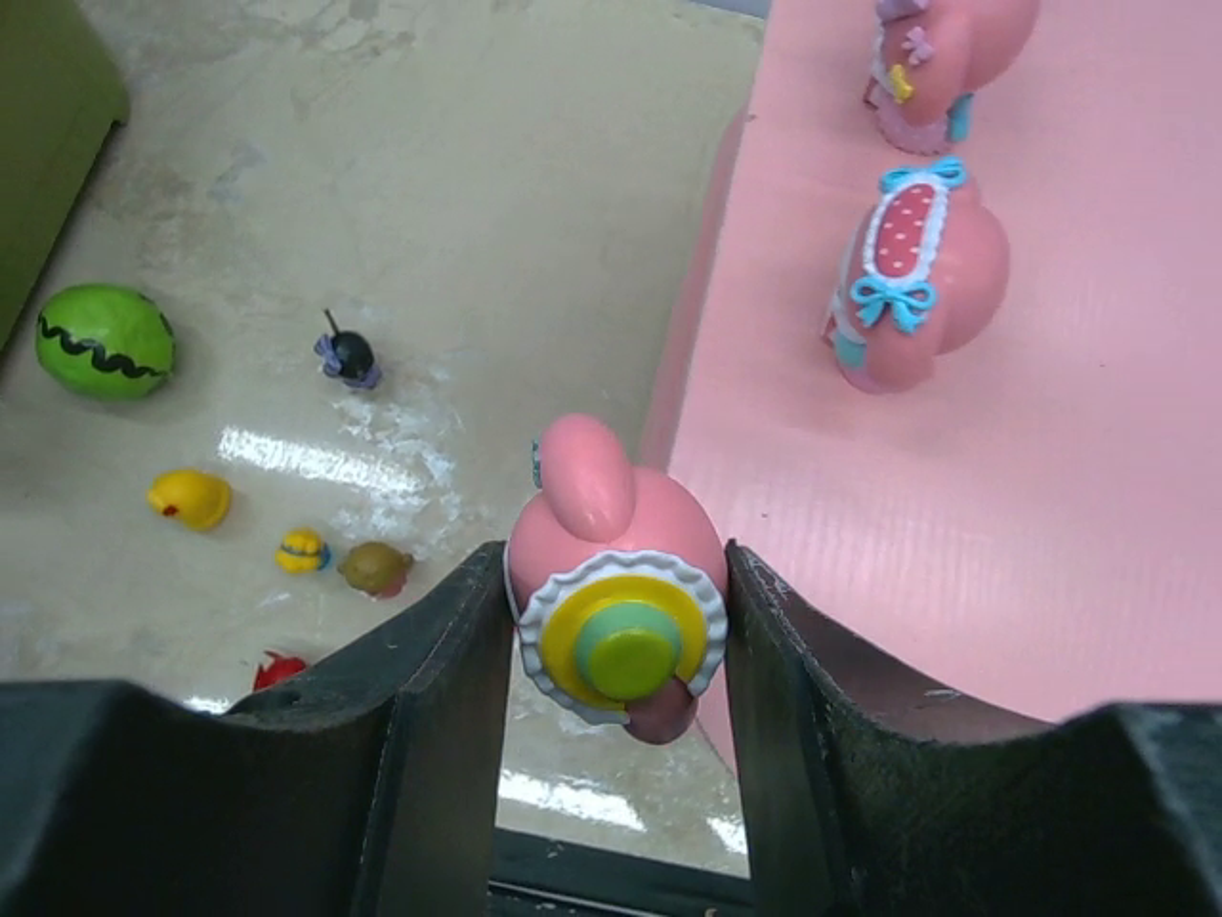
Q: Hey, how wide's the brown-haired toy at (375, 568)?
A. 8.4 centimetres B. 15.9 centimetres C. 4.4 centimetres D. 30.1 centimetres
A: C
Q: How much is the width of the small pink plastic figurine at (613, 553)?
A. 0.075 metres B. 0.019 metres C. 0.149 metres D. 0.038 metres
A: D
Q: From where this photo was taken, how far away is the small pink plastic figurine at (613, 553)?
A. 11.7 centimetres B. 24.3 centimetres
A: A
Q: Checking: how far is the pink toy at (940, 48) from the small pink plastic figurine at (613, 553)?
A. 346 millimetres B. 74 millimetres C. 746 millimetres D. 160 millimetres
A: D
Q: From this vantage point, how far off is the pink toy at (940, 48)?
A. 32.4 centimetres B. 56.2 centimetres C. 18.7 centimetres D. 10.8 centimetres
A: C
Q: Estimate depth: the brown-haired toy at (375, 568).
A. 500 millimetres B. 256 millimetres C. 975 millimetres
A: A
